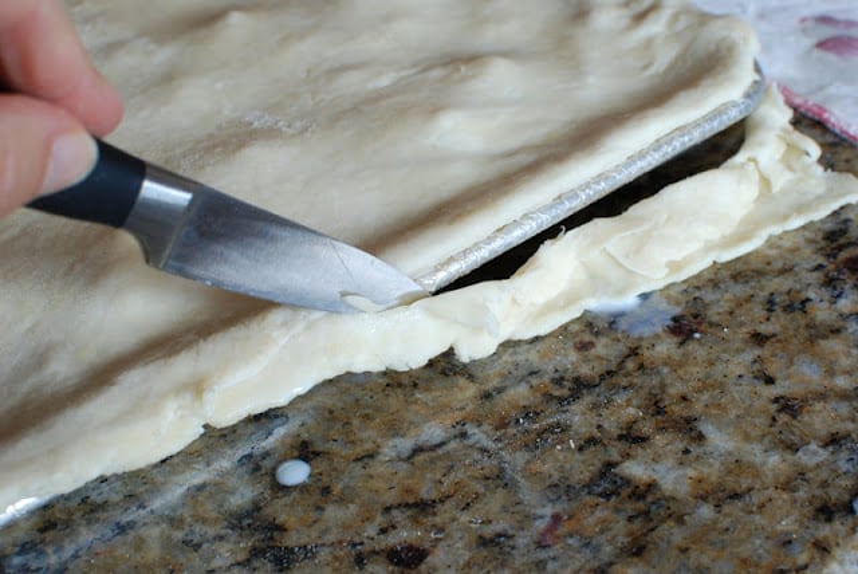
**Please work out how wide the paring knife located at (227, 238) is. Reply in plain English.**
The breadth of the paring knife located at (227, 238) is about 0.026 m.

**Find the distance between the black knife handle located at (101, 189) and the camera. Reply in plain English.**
The black knife handle located at (101, 189) is at a depth of 0.416 m.

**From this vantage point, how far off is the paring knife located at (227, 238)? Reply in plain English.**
From the look of it, the paring knife located at (227, 238) is 0.453 m from the camera.

